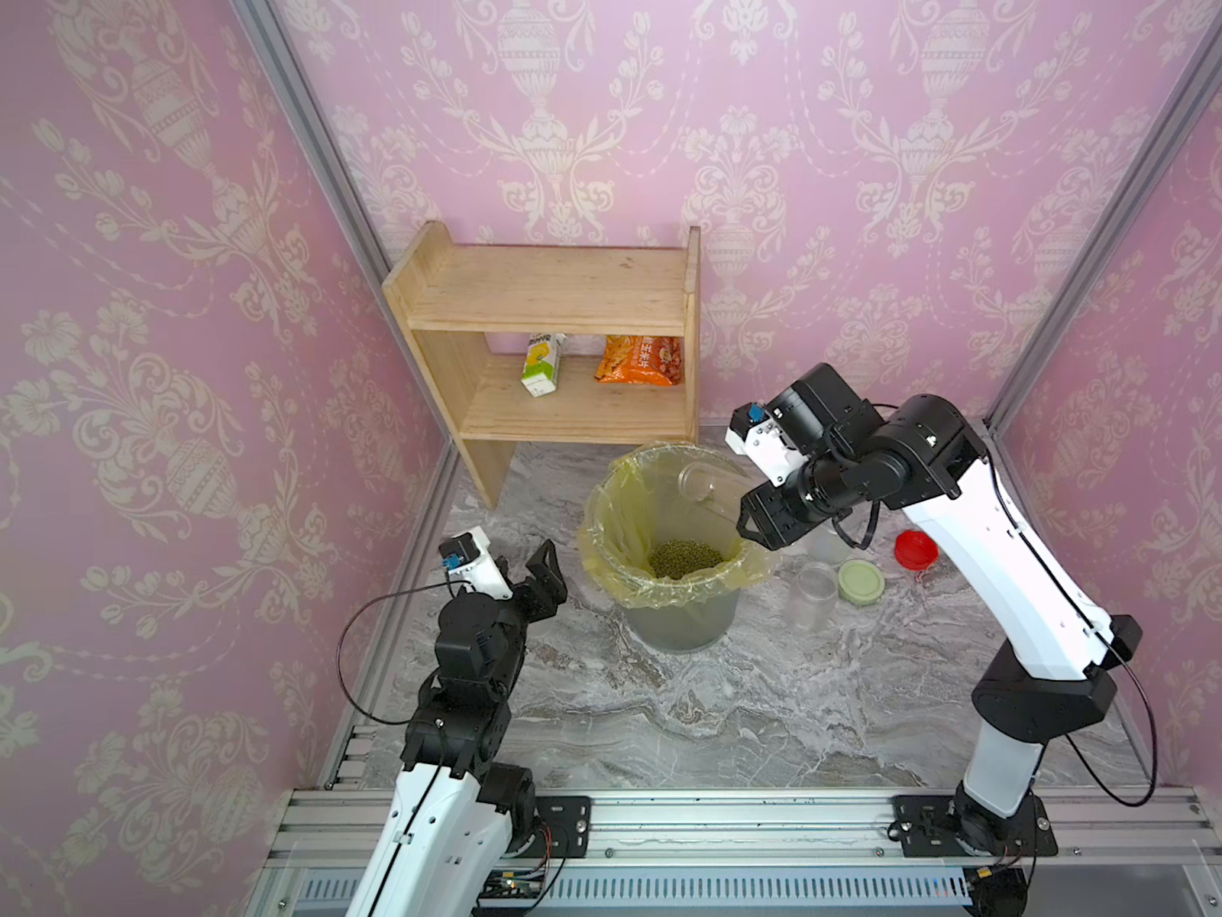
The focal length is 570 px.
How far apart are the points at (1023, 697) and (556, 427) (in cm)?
72.8
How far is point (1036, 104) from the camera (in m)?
0.787
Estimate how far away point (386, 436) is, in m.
1.027
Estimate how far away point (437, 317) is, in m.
0.758
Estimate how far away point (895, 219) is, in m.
0.919
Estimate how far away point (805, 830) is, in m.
0.767
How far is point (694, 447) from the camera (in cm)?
82.4
